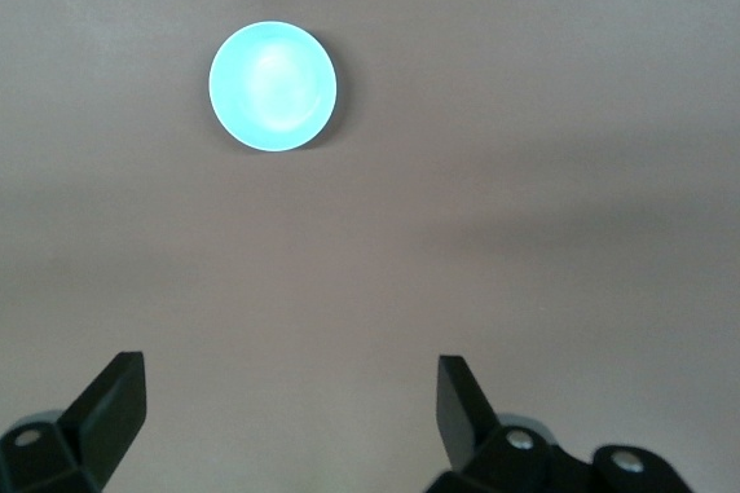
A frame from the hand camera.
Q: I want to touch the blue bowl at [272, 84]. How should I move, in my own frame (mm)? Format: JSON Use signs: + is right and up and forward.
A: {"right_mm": -44, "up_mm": 120, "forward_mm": 360}
